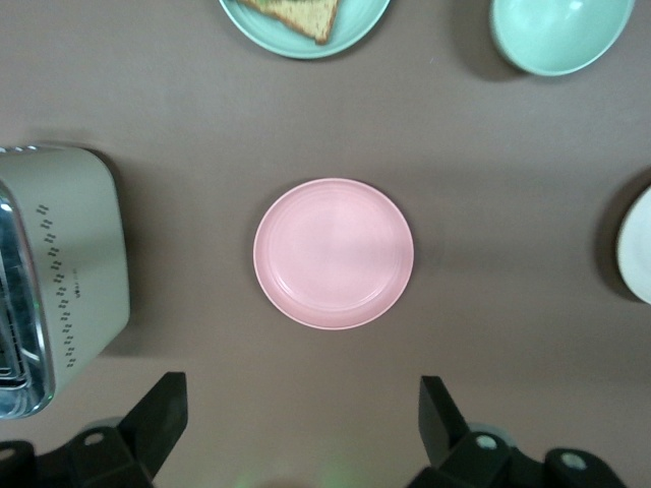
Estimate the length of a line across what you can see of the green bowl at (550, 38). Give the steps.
True size ≈ 12.3 cm
Opposite edges: (493, 38), (616, 38)
Size in the image = 616 - 493 = 123 px
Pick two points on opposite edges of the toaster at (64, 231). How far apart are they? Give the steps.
True size ≈ 25.1 cm
Opposite edges: (64, 147), (64, 385)
Size in the image = 385 - 147 = 238 px
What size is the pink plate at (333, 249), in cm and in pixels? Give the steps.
True size ≈ 20.2 cm
Opposite edges: (253, 254), (413, 254)
Size in the image = 413 - 253 = 160 px
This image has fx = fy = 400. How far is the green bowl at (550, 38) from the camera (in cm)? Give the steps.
Depth = focal length * true size / size in the image = 400 * 12.3 / 123 = 40.0 cm
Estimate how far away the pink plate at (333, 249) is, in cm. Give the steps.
Depth = focal length * true size / size in the image = 400 * 20.2 / 160 = 50.5 cm
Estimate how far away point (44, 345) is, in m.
0.36
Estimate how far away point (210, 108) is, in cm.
46.2
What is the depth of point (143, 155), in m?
0.48
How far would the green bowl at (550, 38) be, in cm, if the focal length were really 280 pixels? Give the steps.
Depth = focal length * true size / size in the image = 280 * 12.3 / 123 = 28.0 cm
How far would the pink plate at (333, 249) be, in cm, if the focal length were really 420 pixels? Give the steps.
Depth = focal length * true size / size in the image = 420 * 20.2 / 160 = 53.0 cm
